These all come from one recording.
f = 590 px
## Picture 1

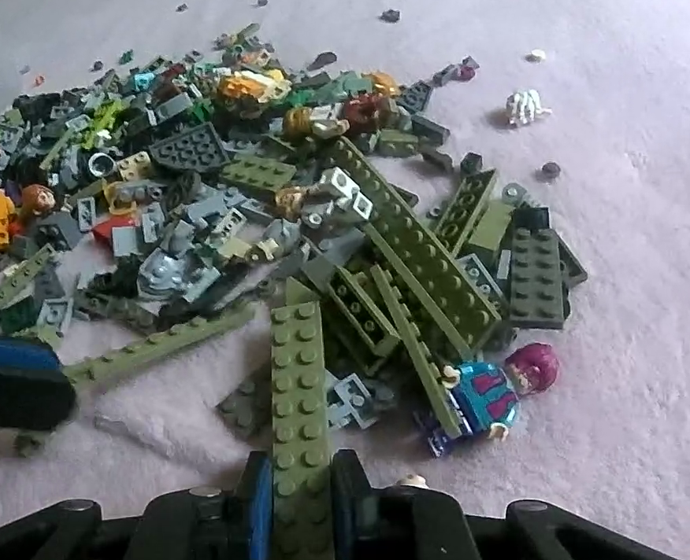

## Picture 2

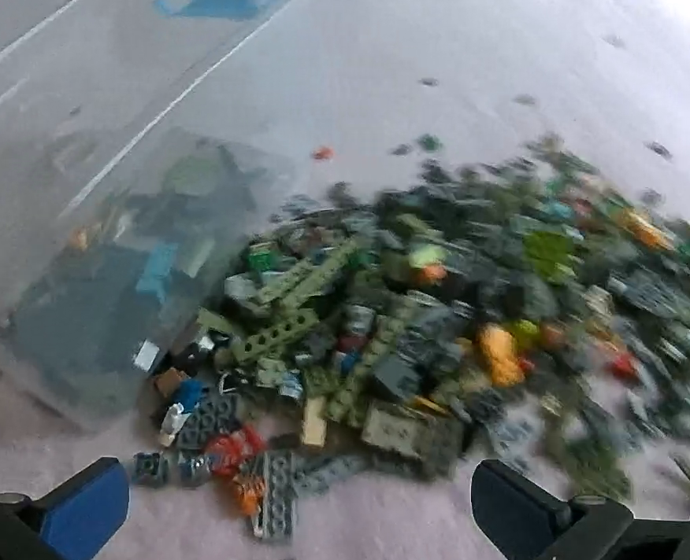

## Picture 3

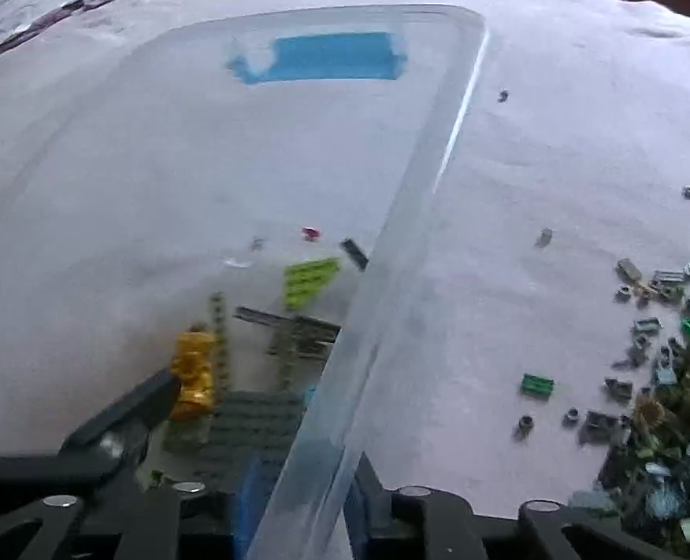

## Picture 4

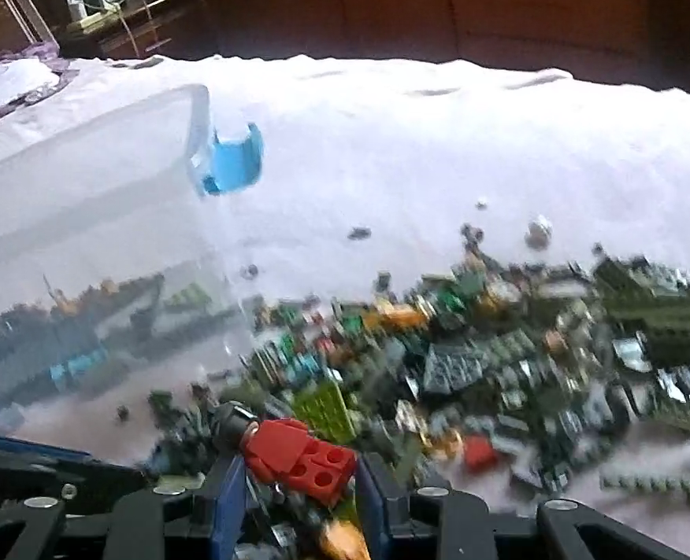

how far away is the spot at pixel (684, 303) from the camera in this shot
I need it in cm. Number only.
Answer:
30.6
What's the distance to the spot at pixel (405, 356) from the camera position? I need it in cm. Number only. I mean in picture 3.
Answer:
30.2
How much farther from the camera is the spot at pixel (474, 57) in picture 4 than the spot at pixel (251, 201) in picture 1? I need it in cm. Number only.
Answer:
120.2
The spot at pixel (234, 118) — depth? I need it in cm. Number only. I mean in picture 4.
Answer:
73.1
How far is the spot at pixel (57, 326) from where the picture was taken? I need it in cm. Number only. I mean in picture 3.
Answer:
36.8
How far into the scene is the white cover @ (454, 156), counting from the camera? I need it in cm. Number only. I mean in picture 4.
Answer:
52.3
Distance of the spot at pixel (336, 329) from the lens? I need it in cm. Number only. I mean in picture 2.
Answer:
32.2
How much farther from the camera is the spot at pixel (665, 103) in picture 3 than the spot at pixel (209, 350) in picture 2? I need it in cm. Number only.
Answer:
11.7
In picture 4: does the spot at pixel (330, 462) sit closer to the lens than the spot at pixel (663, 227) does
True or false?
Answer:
True
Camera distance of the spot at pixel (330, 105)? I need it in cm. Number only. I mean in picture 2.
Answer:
46.9
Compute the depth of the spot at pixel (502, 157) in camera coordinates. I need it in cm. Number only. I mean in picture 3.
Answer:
41.1
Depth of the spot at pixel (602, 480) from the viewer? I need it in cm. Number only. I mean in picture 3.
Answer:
23.3
